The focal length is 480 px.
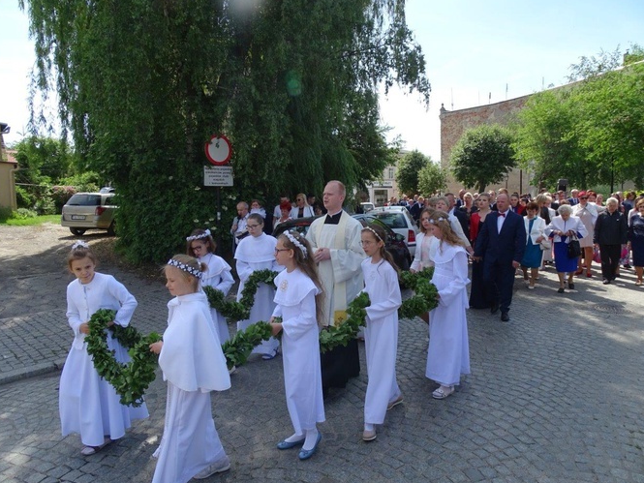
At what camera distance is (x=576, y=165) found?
108 ft

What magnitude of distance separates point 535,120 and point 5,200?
3615cm

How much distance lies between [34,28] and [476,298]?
517 inches

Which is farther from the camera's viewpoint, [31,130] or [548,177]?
[548,177]

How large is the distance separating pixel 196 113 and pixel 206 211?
2.36m

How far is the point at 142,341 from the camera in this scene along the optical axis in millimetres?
3712

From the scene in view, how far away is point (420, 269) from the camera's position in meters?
6.48

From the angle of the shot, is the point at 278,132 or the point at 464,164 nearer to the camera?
the point at 278,132

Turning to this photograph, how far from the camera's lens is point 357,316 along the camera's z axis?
4270 mm

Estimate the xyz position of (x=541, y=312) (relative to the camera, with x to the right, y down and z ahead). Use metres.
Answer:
(3.98, 1.28, 8.68)

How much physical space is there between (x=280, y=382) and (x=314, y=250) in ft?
5.26

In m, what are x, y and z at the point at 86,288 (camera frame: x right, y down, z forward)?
(-2.13, 0.43, 4.36)

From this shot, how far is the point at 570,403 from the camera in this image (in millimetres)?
4909

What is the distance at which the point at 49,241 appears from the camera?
18523 millimetres

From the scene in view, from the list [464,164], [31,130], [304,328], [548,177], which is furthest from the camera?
[464,164]

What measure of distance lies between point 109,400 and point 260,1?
9.62 meters

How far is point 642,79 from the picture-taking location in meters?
19.2

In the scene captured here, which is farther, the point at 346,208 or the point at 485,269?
the point at 346,208

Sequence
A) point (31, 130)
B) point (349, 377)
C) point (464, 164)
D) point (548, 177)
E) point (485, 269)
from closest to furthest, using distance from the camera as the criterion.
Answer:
point (349, 377), point (485, 269), point (31, 130), point (548, 177), point (464, 164)

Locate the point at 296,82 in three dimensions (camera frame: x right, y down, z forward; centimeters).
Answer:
(-60, -380, 1145)

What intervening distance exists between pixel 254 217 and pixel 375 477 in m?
3.72

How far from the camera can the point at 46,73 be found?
13116 millimetres

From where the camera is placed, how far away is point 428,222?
6378mm
